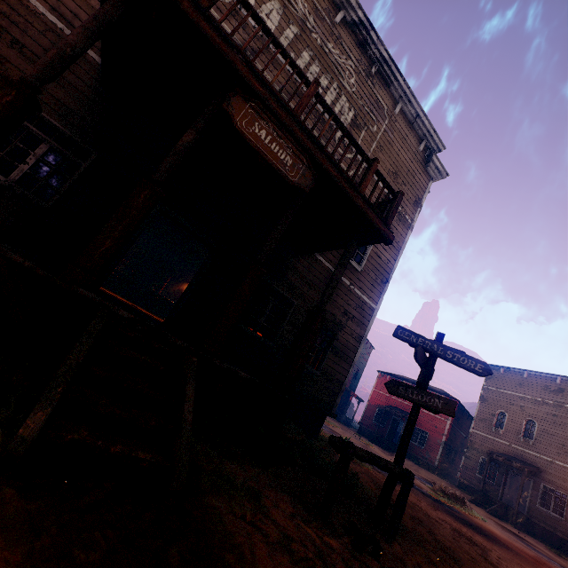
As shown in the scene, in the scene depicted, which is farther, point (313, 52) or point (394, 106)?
point (394, 106)

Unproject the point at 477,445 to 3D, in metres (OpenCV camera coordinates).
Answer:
(16.11, 13.52, 23.70)

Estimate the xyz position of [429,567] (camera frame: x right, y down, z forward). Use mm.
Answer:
(1949, 3808, 3814)

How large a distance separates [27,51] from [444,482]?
30635mm

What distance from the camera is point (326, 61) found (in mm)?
9203

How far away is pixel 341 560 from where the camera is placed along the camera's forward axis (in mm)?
2732

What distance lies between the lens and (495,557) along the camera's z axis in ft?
21.7

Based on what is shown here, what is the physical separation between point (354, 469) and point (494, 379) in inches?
960

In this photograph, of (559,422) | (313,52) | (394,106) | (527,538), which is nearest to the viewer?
(313,52)

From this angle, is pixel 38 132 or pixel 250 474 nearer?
pixel 250 474

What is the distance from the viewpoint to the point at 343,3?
934 centimetres

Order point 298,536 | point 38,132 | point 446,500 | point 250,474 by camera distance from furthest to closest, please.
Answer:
point 446,500
point 38,132
point 250,474
point 298,536

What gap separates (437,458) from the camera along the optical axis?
25.3m

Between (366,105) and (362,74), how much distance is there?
3.43 ft

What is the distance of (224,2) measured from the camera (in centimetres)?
736

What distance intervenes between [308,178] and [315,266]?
4.44 metres

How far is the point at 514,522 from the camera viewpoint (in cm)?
1814

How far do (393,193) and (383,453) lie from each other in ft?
69.2

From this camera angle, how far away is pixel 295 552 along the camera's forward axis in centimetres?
246

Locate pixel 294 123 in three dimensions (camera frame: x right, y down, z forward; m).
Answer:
(0.17, -2.60, 4.62)

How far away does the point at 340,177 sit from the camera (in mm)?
5164

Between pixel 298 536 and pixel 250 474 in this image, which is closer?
pixel 298 536

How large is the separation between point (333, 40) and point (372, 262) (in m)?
7.49
